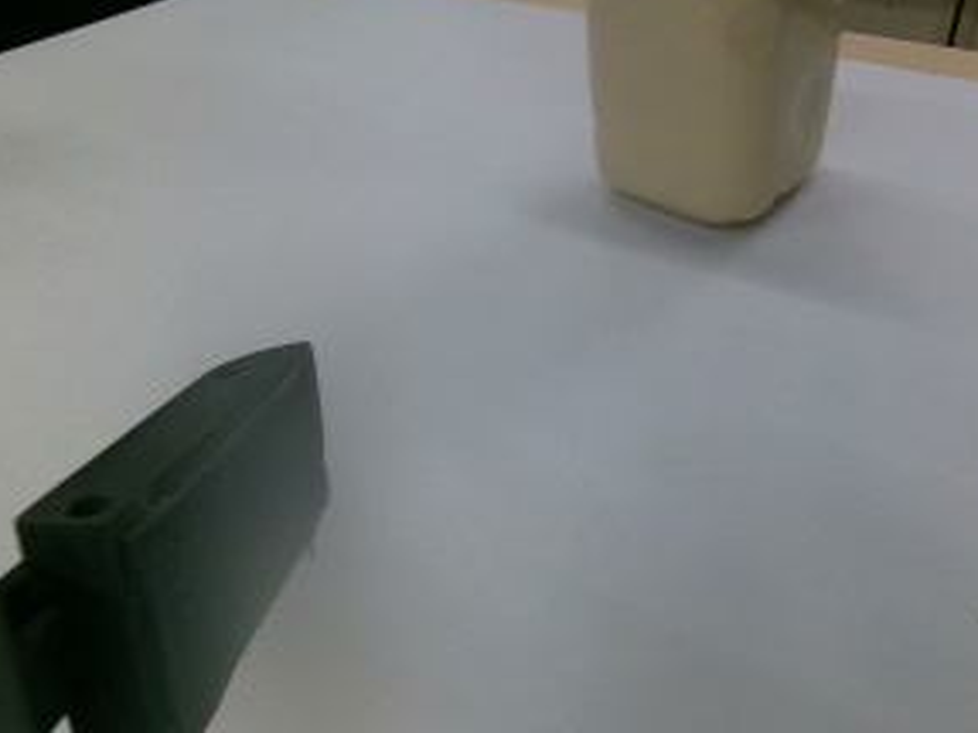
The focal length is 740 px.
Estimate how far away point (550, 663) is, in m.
0.17
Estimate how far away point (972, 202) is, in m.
0.32
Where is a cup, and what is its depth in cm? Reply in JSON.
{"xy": [717, 66], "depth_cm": 25.8}
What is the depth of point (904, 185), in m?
0.33
